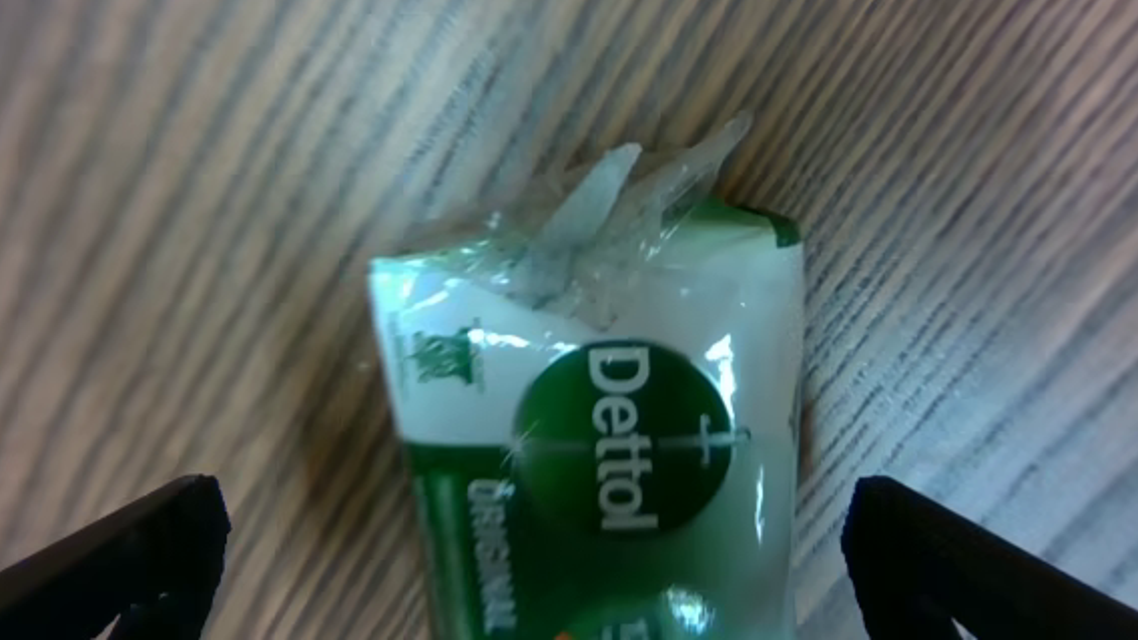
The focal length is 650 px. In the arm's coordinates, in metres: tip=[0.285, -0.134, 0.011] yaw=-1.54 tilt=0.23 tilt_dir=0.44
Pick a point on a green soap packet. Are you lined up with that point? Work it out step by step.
Green soap packet: at (597, 458)
Where the gripper would land: (524, 515)
Offset right in the image ≈ 0.010 m
Offset up in the image ≈ 0.014 m
Image right, in the arm's axes = (cos(yaw), sin(yaw)) = (cos(-1.54), sin(-1.54)) = (0.031, -1.000)
Image up, in the arm's axes = (-sin(yaw), cos(yaw)) = (1.000, 0.031)
Move = offset right × image right + offset up × image up = 0.010 × (0.031, -1.000) + 0.014 × (1.000, 0.031) = (0.014, -0.010) m
Goal = tip + move = (0.285, -0.134) + (0.014, -0.010) = (0.299, -0.144) m
Length of the move = √(0.014² + (-0.010)²) = 0.017 m
Lined up (within 0.02 m)? 0.017 < 0.02, so yes
